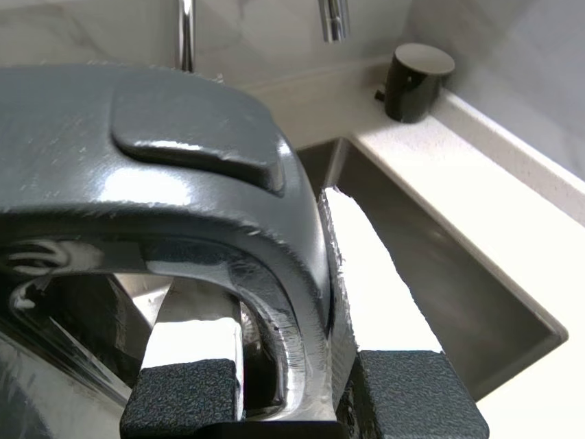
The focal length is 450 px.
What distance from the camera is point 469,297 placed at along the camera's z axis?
578mm

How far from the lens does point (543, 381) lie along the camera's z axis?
47.1cm

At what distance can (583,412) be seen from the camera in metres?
0.454

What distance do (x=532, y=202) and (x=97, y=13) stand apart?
1.969ft

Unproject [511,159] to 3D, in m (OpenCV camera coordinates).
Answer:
(0.305, -0.084, 0.673)

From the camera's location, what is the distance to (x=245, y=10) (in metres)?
0.540

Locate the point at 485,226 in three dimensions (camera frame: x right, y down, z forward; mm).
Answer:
(252, 10, 626)

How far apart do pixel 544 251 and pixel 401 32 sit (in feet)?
1.290

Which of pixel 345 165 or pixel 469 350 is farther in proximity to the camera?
pixel 345 165

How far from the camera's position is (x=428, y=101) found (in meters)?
0.697

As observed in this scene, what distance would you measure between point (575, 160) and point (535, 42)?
0.514ft

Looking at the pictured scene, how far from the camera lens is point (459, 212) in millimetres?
640

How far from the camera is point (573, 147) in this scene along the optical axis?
0.609m

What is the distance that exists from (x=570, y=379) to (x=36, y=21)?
2.077 ft

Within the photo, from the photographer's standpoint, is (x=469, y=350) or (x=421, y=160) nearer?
(x=469, y=350)

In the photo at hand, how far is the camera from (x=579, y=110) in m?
0.589

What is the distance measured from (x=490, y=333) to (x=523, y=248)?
4.99 inches

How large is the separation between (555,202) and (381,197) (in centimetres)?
22.3

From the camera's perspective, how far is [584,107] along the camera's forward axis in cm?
58.4

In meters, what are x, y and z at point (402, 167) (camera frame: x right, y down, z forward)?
(0.162, -0.077, 0.695)
